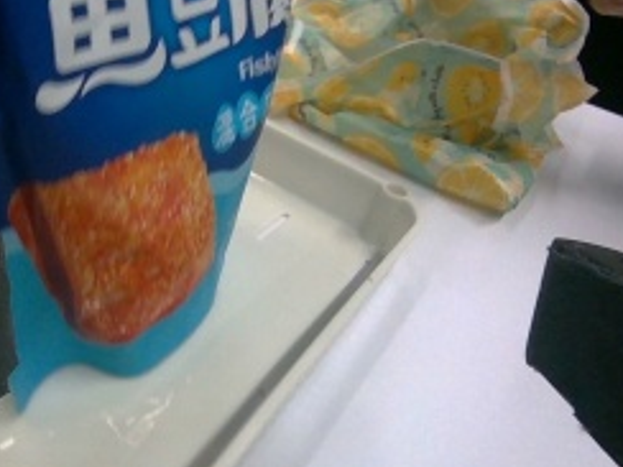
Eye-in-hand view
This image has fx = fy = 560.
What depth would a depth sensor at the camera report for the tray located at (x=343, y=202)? 13.3 inches
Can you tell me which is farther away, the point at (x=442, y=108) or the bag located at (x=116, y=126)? The point at (x=442, y=108)
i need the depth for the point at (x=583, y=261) 3.5 inches
